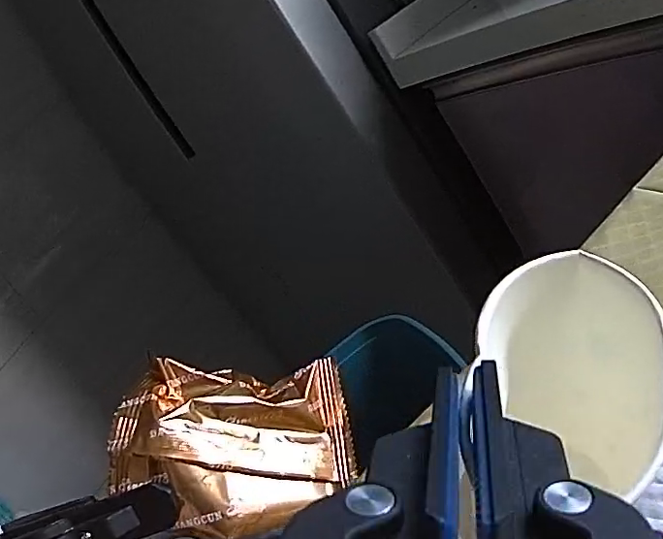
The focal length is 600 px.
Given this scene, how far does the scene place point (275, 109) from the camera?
2.702 ft

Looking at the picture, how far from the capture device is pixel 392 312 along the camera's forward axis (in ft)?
3.395

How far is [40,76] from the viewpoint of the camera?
4.478ft

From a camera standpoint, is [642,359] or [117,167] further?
[117,167]

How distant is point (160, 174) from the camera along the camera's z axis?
131.2cm

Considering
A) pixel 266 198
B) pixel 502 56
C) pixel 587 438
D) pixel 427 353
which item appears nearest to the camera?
pixel 587 438

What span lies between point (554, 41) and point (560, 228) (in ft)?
0.923

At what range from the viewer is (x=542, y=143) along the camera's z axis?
2.183 ft

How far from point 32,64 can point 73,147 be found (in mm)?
250

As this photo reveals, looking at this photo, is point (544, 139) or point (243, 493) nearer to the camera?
point (243, 493)

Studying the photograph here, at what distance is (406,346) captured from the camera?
0.513 m

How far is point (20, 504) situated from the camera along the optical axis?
52.84 inches

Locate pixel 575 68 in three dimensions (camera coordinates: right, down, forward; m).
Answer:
(0.248, -0.211, 0.556)

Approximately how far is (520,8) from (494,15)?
0.041 m

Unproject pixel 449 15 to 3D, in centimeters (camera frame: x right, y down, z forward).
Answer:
(15.3, -35.3, 76.4)

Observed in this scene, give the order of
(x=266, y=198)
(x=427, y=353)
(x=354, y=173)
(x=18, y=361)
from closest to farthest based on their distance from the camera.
(x=427, y=353), (x=354, y=173), (x=266, y=198), (x=18, y=361)

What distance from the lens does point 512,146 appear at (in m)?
0.702

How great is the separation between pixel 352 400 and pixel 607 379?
430 millimetres

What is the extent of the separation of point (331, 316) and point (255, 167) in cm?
38.7

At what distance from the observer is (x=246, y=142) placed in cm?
94.5

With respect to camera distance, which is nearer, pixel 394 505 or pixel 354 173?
pixel 394 505

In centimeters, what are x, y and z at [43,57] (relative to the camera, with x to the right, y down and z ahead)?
(-78.1, -52.6, 136.3)

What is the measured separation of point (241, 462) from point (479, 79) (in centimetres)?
57.0
